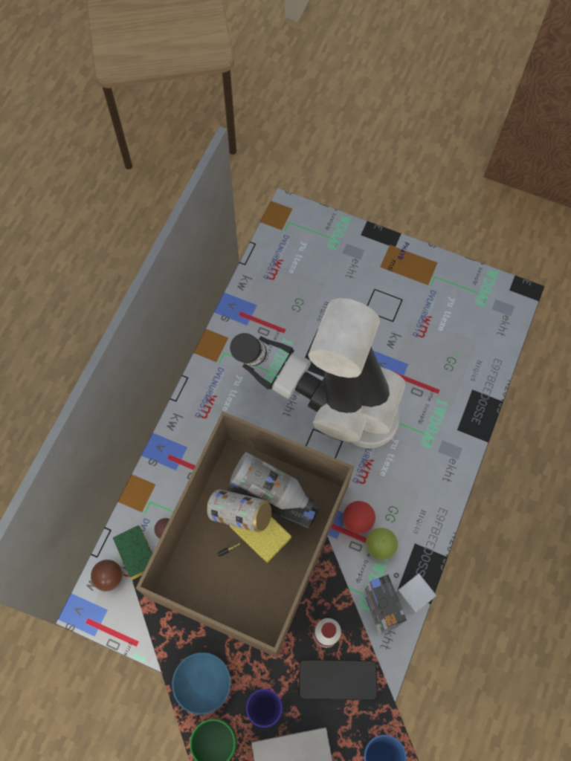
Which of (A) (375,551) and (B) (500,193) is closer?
(A) (375,551)

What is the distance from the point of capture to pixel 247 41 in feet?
10.789

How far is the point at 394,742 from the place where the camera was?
165.8cm

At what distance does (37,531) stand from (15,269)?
4.282ft

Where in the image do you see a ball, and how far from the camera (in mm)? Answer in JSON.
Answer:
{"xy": [106, 575], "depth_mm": 1780}

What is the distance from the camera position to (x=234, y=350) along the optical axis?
68.41 inches

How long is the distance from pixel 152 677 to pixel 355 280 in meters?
1.278

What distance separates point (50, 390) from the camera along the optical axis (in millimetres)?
2766

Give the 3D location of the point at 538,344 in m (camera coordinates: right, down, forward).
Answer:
(0.841, -0.120, 2.834)

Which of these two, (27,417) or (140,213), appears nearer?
(27,417)

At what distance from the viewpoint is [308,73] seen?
3235 millimetres

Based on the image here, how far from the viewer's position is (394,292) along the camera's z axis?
2095 millimetres

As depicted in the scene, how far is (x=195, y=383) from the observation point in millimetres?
2006

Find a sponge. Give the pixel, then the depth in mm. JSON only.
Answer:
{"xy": [133, 551], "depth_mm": 1828}

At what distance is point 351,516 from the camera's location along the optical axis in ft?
6.013

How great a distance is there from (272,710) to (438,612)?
0.911 metres

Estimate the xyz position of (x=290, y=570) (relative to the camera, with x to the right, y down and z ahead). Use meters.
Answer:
(0.010, 0.411, 1.847)

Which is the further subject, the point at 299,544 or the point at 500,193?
the point at 500,193

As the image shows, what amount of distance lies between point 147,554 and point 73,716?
0.877m
